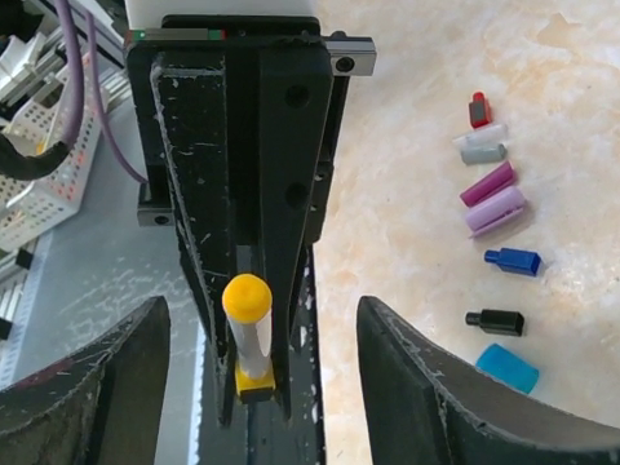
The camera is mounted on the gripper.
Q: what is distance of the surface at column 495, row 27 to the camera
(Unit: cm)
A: 49.3
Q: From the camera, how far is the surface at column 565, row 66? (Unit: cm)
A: 42.8
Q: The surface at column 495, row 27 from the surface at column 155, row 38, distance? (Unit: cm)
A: 41.5
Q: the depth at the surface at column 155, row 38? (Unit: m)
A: 0.153
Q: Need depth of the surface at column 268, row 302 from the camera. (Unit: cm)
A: 14.5
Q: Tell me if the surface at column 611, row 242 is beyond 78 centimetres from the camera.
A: no
